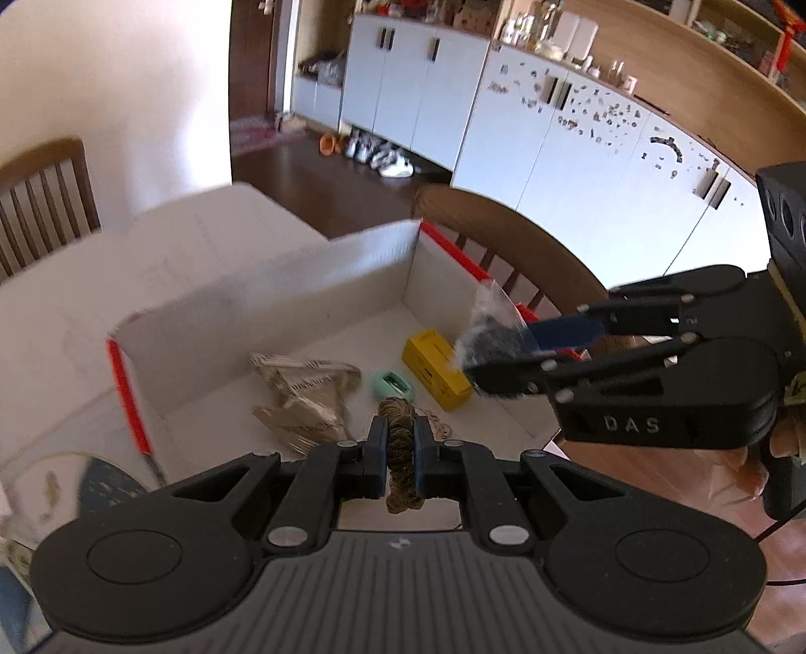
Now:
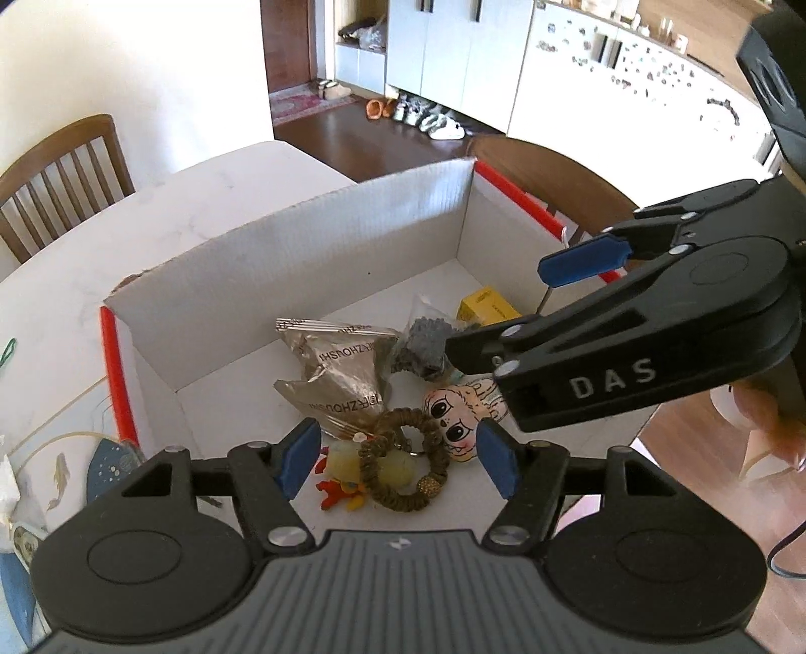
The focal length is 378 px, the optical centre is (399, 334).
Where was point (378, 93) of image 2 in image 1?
[331, 128]
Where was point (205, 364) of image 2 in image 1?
[189, 392]
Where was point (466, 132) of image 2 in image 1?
[415, 170]
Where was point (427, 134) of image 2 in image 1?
[377, 170]
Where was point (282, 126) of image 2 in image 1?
[238, 158]
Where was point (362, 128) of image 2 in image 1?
[315, 164]
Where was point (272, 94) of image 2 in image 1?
[231, 124]
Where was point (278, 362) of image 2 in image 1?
[253, 391]
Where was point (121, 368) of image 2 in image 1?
[131, 393]
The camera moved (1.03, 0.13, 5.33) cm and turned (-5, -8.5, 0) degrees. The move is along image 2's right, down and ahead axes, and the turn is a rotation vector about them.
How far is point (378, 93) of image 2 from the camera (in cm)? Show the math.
Same point in image 1: (331, 128)
Lens distortion: too large to triangulate
Depth ≈ 227.4 cm
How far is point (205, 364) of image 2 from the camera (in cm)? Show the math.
Same point in image 1: (189, 392)
Lens distortion: too large to triangulate
Depth ≈ 25.4 cm
